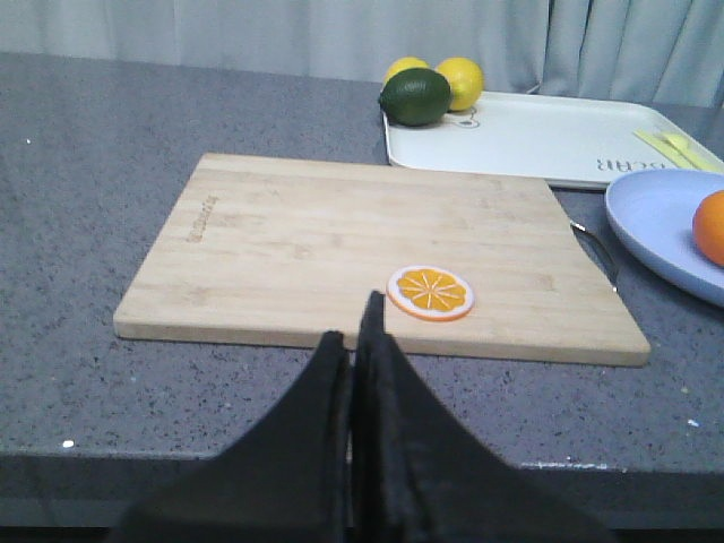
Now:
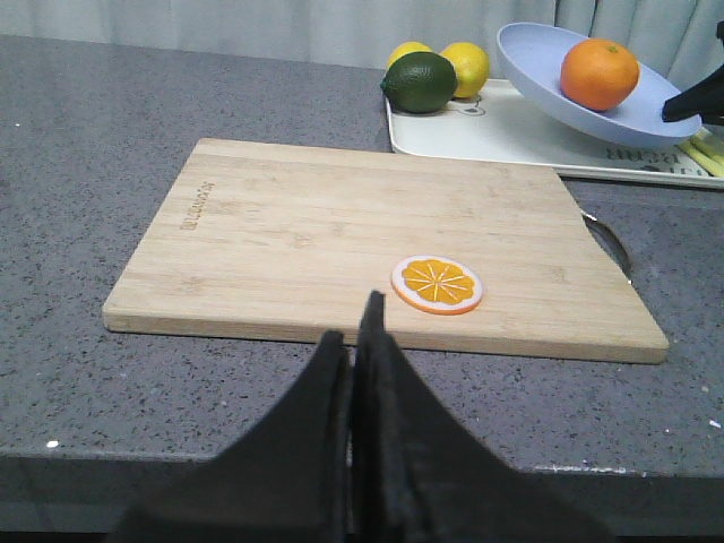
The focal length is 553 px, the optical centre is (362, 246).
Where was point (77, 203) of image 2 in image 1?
[87, 216]
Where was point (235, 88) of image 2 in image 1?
[238, 103]
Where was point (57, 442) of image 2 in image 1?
[72, 442]
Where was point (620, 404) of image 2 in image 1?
[603, 405]
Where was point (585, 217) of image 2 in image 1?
[574, 227]
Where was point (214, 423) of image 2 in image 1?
[219, 424]
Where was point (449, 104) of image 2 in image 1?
[445, 117]
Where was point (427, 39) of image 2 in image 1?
[424, 54]
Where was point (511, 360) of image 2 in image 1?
[501, 364]
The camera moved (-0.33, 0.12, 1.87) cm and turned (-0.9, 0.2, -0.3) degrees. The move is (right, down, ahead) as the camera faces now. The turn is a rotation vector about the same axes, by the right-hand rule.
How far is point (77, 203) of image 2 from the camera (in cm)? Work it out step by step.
Match in image 1: (87, 216)
Lens distortion: small
Corrected for the turn = (87, 216) rotated by (0.9, -0.2, 0.3) degrees = (84, 206)
Shift in x = 84 − 77 = 7 px, too small to triangulate
Depth by eye ≈ 42.9 cm
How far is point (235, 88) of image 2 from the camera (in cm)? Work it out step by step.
Match in image 1: (238, 103)
Lens distortion: small
Corrected for the turn = (238, 103) rotated by (0.9, -0.2, 0.3) degrees = (236, 93)
Shift in y = 93 − 88 = 5 px, too small to triangulate
Depth by eye ≈ 67.6 cm
